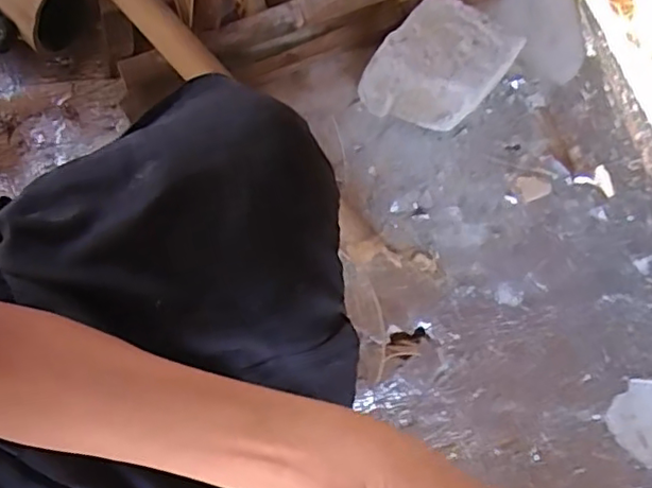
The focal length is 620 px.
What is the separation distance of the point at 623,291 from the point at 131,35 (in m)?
0.592

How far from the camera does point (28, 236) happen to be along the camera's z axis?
0.432 m

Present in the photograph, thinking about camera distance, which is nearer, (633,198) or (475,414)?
(475,414)

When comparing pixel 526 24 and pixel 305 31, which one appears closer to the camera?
pixel 305 31

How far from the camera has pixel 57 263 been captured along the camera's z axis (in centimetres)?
42.0

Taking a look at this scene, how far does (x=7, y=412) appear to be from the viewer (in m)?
0.343

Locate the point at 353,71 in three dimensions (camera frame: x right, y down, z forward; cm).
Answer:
(2.4, -20.6, 77.9)

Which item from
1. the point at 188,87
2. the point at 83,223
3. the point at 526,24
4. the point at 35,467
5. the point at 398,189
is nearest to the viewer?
the point at 35,467

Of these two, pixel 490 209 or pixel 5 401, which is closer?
pixel 5 401

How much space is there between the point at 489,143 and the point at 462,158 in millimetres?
37

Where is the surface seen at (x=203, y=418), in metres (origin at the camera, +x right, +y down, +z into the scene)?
(-0.070, 0.098, 0.343)

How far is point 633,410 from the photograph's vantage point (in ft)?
2.253

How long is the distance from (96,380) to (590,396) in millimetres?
513

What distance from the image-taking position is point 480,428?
65.4 cm

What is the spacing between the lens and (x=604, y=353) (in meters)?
0.704

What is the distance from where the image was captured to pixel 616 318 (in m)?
0.719

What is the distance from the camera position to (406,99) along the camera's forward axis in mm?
717

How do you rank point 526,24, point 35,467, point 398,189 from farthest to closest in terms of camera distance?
point 526,24
point 398,189
point 35,467

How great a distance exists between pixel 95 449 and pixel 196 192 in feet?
0.651

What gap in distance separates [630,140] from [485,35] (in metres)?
0.210

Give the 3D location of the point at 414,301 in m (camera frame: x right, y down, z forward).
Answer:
(0.083, 0.060, 0.685)

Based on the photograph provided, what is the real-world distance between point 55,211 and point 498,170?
500 millimetres

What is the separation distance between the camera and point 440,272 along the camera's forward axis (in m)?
0.696
